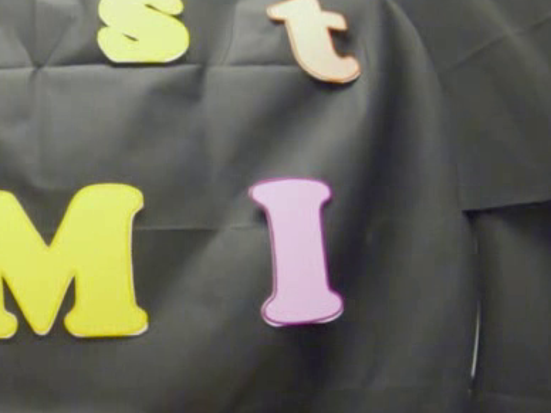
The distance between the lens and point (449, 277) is 96 cm.
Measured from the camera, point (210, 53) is 94 cm away.
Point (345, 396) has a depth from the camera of 85 cm.
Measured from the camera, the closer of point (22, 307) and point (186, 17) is point (22, 307).
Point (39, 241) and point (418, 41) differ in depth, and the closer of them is point (39, 241).
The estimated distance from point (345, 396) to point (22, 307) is 67 cm.
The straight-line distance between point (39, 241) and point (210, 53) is 58 cm.
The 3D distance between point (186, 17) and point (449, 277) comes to 85 cm.
